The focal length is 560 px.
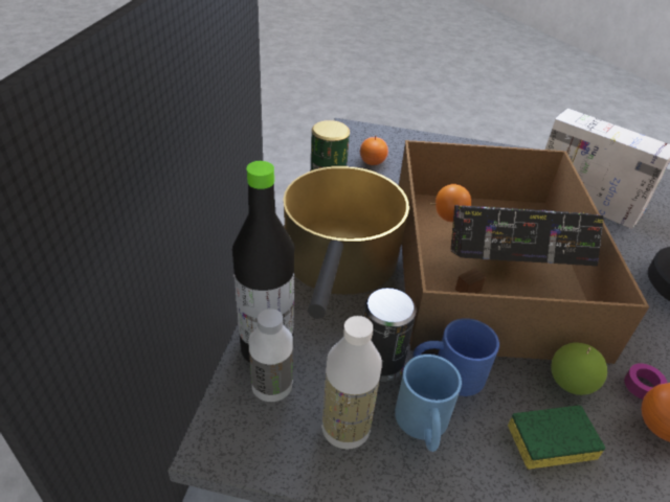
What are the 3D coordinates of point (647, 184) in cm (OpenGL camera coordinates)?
(56.4, 12.0, -101.3)

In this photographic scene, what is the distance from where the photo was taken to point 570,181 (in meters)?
1.007

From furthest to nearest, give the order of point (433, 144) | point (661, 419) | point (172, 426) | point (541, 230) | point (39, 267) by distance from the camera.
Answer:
1. point (172, 426)
2. point (433, 144)
3. point (541, 230)
4. point (661, 419)
5. point (39, 267)

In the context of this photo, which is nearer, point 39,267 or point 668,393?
point 39,267

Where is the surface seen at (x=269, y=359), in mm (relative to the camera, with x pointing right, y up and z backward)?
(-79, -131, -680)

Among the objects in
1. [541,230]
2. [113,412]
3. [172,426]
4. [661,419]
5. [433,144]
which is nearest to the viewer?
[661,419]

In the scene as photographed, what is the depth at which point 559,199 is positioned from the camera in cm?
104.9

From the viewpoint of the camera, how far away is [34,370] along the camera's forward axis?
681mm

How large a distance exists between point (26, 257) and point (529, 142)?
2.560 metres

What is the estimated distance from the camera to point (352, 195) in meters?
1.001

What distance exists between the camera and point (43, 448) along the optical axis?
0.730 metres

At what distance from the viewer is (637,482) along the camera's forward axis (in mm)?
681

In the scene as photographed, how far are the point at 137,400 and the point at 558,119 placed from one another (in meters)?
0.929

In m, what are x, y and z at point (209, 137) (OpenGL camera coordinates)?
(-0.244, 0.221, -1.094)

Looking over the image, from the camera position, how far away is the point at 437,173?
108.1 cm

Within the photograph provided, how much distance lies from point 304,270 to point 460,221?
0.253 m

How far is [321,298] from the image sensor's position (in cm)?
68.8

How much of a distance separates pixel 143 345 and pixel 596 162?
890 millimetres

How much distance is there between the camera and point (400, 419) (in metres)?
0.714

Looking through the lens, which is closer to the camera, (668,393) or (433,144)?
(668,393)

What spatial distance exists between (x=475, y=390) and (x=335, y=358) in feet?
0.822

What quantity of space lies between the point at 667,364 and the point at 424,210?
1.549 ft
